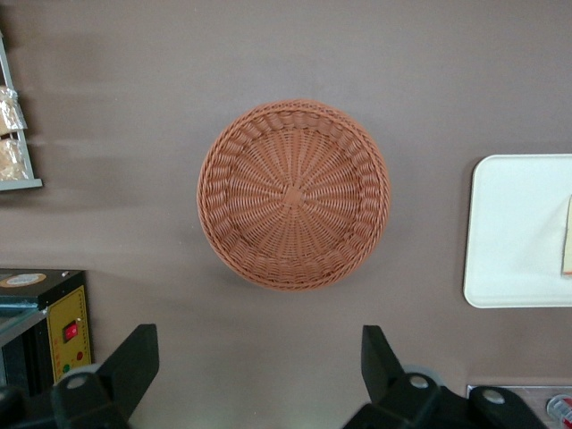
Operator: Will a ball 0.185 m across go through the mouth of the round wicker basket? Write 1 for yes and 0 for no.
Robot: 1
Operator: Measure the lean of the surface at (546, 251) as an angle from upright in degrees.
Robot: 90
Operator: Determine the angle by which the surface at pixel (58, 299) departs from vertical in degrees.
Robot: 2
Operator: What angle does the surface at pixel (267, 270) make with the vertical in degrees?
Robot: 38
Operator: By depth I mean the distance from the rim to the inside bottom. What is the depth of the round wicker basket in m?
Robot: 0.046
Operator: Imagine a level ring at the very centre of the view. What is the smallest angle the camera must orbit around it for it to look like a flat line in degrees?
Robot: 80
